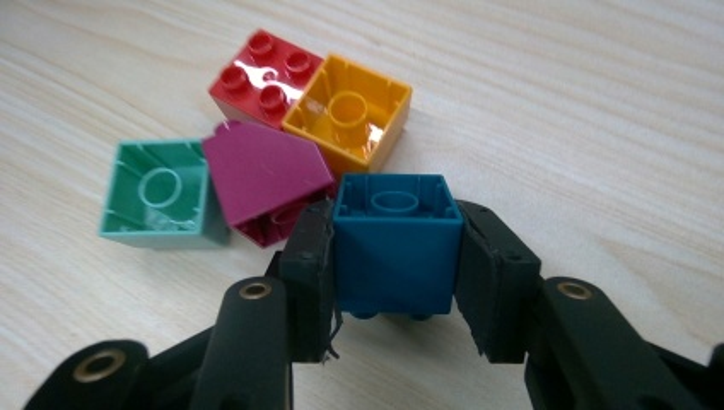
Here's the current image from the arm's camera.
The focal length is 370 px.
**Question:** how far away is the blue brick at pixel (397, 248) from the camera in this shot
**Answer:** approximately 8.3cm

**Question:** how far away is point (350, 240) from the camera in this shot
**Answer:** approximately 8.3cm

**Question:** how far away is point (431, 330) from the camera in this shot
**Answer:** approximately 12.0cm

**Question:** how far away is point (64, 26) from the camera in this shot
**Answer:** approximately 16.6cm

**Question:** how far away is point (202, 64) from the camera in this shot
**Answer:** approximately 15.6cm

**Question:** how far away is point (296, 262) from the camera in this shot
**Answer:** approximately 6.9cm

